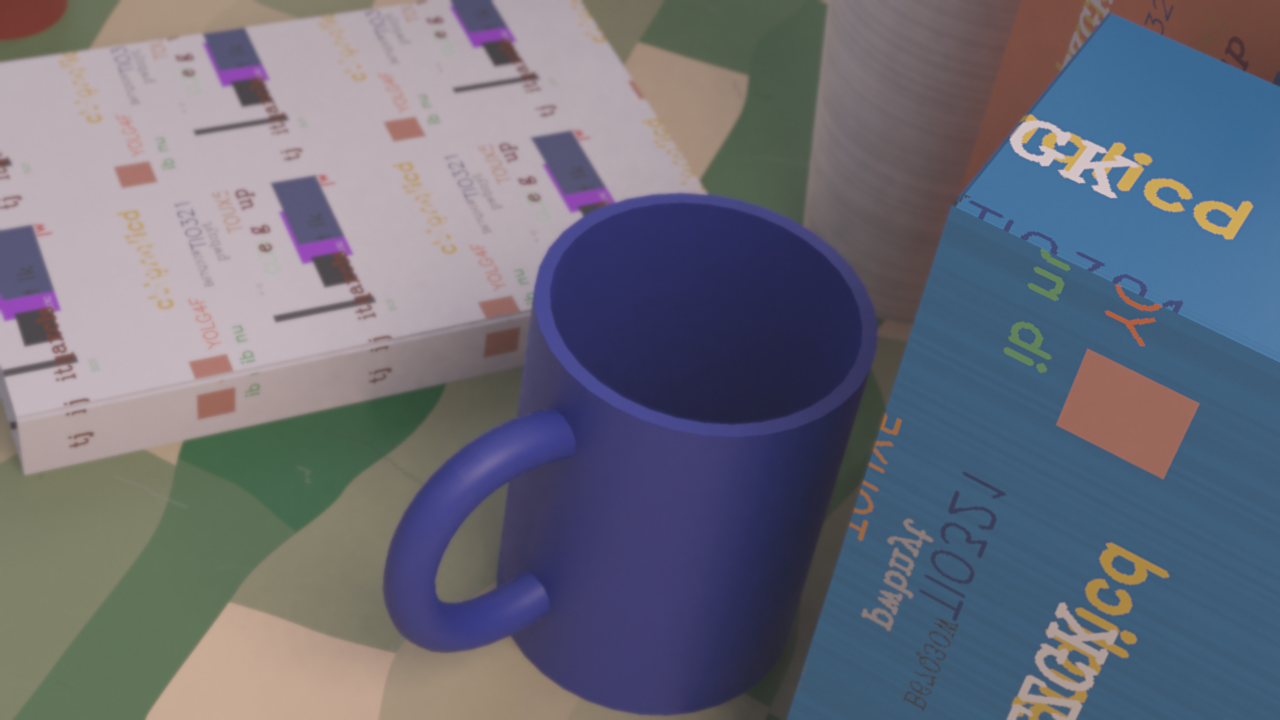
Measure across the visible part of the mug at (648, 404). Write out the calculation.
Physical span: about 10.7 cm
Edges: (558, 685), (715, 196)
Apparent span = sqrt((715 - 558)^2 + (685 - 196)^2) = 514 px
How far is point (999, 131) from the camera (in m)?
0.41
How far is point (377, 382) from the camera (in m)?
0.47
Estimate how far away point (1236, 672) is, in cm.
30.9
